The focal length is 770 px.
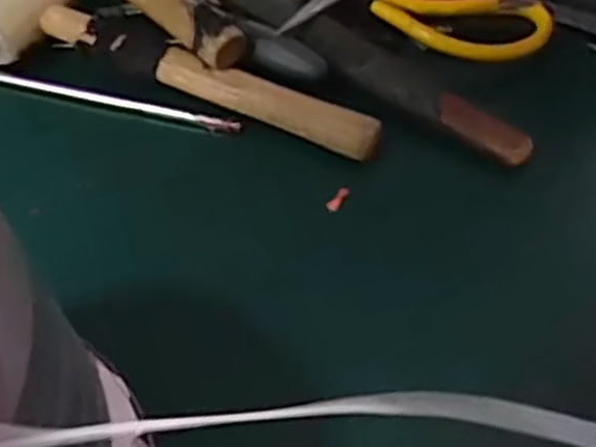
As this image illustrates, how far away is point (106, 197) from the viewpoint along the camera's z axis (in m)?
0.421

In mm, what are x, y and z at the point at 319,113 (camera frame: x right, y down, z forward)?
(11, -59, 408)

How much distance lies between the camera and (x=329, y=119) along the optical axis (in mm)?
405

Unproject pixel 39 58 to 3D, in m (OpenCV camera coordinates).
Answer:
(-0.159, -0.102, 0.466)

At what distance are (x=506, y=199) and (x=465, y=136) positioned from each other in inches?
1.90

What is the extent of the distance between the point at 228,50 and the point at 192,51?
2.1cm

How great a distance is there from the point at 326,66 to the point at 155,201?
4.78 inches

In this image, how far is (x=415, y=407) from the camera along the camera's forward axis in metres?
0.265

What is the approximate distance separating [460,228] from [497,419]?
165 millimetres

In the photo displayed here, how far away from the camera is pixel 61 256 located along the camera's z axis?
1.355 feet

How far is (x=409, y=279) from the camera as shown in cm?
42.7

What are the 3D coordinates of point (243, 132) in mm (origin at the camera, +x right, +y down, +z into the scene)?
(-31, -52, 428)

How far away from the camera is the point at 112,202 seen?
420 millimetres

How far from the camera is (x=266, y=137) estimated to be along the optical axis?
1.401 ft

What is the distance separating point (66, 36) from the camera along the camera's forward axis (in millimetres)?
449

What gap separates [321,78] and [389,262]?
0.360ft

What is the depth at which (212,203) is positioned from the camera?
0.417 meters
